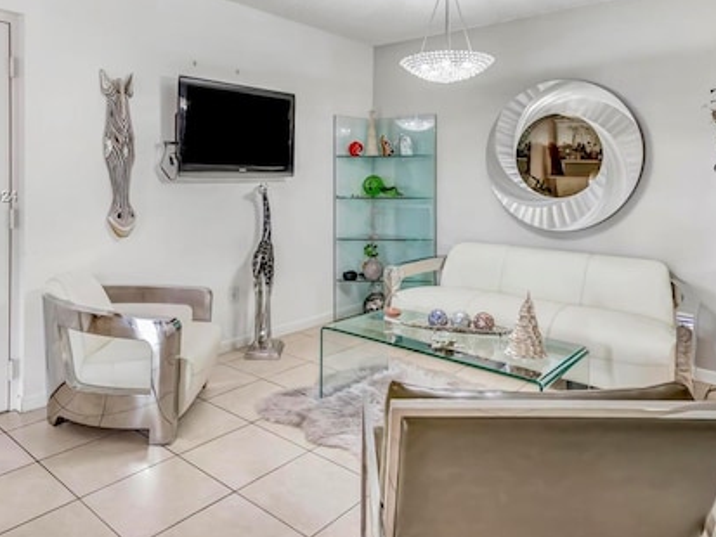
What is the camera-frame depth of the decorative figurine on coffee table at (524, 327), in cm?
257.0
